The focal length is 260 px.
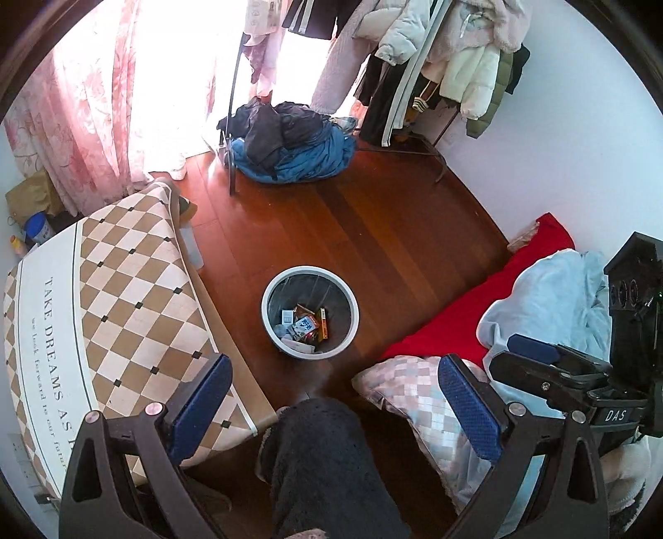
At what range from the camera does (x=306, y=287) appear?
748mm

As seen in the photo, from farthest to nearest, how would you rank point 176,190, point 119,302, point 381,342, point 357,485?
point 381,342
point 176,190
point 119,302
point 357,485

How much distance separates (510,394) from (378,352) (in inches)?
24.96

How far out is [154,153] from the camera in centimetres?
83.5

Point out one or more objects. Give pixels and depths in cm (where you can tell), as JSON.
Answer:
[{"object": "coat rack", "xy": [233, 131], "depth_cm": 98.0}, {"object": "checked cloth", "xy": [124, 299], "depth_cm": 35.0}, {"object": "red blanket", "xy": [456, 324]}, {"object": "round white-rimmed bin", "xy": [348, 299], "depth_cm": 69.6}]

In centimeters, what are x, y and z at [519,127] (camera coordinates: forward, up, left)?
(107.6, 99.6, -119.9)

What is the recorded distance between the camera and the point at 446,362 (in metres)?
0.102

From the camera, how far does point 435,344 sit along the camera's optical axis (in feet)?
1.997

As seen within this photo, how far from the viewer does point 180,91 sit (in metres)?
0.679

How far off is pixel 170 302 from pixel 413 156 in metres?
1.868

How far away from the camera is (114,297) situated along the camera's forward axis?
343mm

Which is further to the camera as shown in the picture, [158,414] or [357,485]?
[357,485]

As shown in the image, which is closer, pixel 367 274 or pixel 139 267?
pixel 139 267

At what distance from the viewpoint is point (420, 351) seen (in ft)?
2.058

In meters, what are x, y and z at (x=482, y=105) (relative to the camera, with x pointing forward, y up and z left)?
(0.805, 0.811, -0.681)

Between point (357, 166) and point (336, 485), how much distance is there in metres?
1.499

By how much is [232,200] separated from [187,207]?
0.440 meters

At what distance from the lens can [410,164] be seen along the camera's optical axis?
1.610 m
